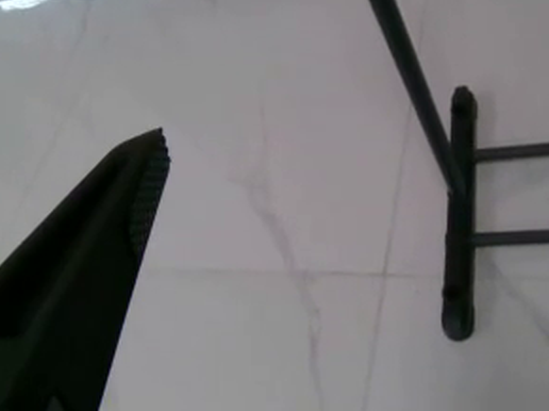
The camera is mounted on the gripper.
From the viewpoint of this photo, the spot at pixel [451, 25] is 107cm away.
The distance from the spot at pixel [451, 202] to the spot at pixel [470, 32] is 37cm.
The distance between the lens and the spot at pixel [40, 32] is 162cm.
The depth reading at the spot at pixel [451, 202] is 85cm.
